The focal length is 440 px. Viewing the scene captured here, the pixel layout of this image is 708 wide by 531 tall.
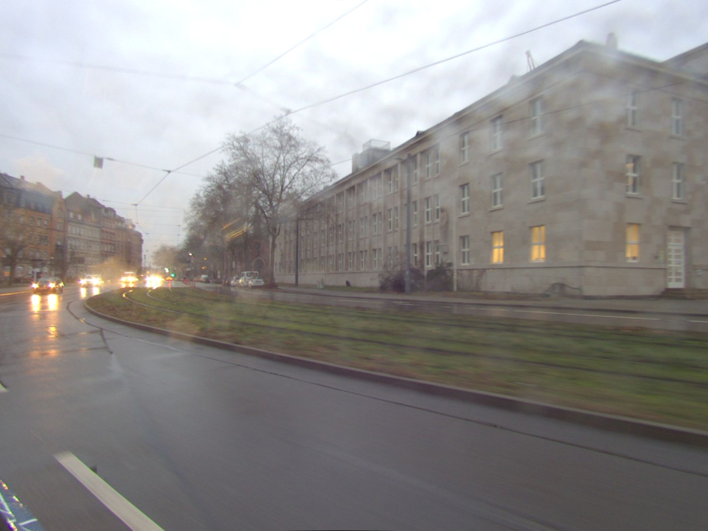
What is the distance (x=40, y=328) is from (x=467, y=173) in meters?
25.8

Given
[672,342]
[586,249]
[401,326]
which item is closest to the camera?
[672,342]

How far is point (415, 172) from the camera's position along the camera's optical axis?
3785 cm

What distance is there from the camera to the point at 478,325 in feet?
41.5

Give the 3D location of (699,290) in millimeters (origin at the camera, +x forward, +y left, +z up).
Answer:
(23381, -17880, -1284)

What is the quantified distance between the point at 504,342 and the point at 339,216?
45737 mm

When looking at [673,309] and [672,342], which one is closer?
[672,342]

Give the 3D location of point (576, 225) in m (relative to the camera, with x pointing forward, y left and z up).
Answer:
(22.38, -11.11, 1.92)

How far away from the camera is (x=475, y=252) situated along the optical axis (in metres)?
29.5

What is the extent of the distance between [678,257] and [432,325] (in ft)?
67.7

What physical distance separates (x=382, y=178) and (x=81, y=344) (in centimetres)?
3552

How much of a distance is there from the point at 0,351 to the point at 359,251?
4034 cm

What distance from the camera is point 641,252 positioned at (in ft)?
77.5

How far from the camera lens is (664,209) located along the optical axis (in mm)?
24307

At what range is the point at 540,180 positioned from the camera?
2479 cm

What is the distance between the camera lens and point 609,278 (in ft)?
73.5

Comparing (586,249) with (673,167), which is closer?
(586,249)

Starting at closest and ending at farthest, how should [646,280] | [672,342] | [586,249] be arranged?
[672,342] < [586,249] < [646,280]

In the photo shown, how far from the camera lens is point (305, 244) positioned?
218 ft

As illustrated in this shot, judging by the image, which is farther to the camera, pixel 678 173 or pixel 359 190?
pixel 359 190

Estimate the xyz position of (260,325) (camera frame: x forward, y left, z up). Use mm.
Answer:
(12071, 2560, -1604)

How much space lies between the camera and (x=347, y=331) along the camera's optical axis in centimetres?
1098

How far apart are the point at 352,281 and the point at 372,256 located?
5.14 metres
